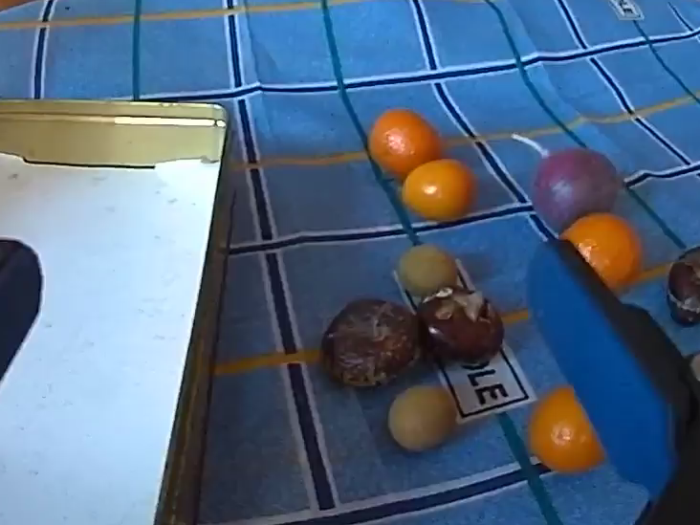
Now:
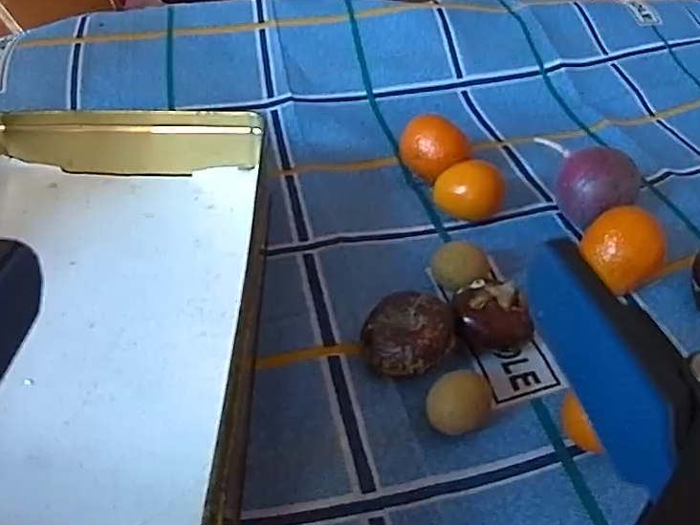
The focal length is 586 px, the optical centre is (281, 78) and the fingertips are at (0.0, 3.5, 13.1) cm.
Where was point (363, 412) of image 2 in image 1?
[323, 424]
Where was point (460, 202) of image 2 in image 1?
[430, 201]
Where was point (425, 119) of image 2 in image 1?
[395, 113]
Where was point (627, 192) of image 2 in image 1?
[607, 195]
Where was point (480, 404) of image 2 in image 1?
[444, 419]
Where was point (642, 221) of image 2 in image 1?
[618, 227]
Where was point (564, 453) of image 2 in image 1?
[530, 471]
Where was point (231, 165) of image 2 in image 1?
[195, 158]
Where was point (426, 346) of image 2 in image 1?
[389, 358]
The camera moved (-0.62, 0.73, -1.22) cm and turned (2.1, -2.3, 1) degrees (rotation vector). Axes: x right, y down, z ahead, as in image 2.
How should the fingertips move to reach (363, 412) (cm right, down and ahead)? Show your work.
In image 1: (323, 424)
Lens distortion: large, but it has little effect on this depth
With the camera's turn undone = (323, 424) rotated by (-2.1, 2.3, -1) degrees = (354, 454)
Parallax in y = 454 - 412 = 42 px
Pixels from centre = 454 - 78 = 376 px
Depth = (focal length * move down - pixels from centre * move ahead) / parallax = (586 * 0.73 - 376 * (-1.22)) / 42 = (427.78 - (-458.72)) / 42 = 886.5 / 42 = 21.1 cm
Right of the camera: about 3.4 cm
Down from the camera: about 13.7 cm
From the fingertips = (right, down, depth) - fingertips = (3.4, 13.7, 21.1) - (0.0, 3.5, 13.1) = (3.4, 10.2, 8.0) cm
Between the fingers? no
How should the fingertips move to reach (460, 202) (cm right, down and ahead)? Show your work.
In image 1: (430, 201)
Lens distortion: small
With the camera's turn undone = (430, 201) rotated by (-2.1, 2.3, -1) degrees = (459, 222)
Parallax in y = 222 - 202 = 20 px
Pixels from centre = 222 - 78 = 144 px
Depth = (focal length * move down - pixels from centre * move ahead) / parallax = (586 * 0.73 - 144 * (-1.22)) / 20 = (427.78 - (-175.68)) / 20 = 603.46 / 20 = 30.2 cm
Right of the camera: about 9.7 cm
Down from the camera: about 6.7 cm
From the fingertips = (right, down, depth) - fingertips = (9.7, 6.7, 30.2) - (0.0, 3.5, 13.1) = (9.7, 3.2, 17.1) cm
Between the fingers? no
